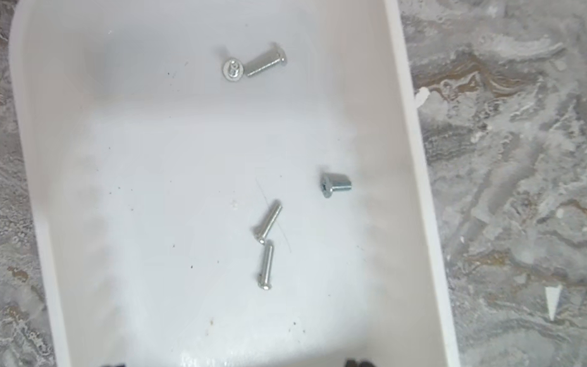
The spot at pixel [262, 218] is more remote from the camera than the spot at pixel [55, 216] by 0.069 meters.
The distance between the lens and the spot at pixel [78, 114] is 0.213 meters.
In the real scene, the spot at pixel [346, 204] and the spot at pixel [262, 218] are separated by 0.047 meters, point to point.
